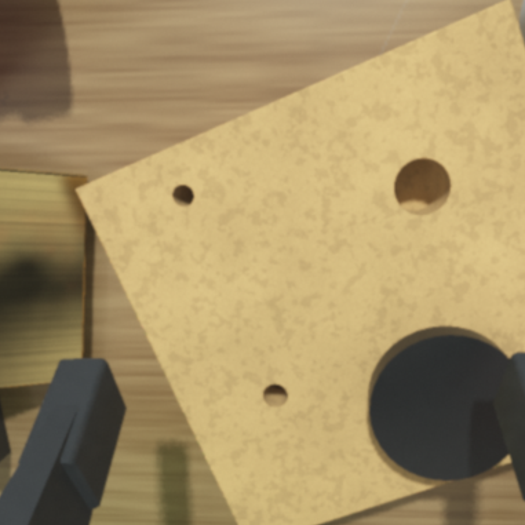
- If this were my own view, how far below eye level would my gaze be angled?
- 77°
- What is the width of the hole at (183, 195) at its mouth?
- 0.6 cm
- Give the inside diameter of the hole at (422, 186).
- 1.4 cm
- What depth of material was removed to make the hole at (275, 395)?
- 1.3 cm
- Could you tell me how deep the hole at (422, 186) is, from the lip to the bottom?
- 1.5 cm
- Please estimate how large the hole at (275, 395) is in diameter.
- 0.7 cm
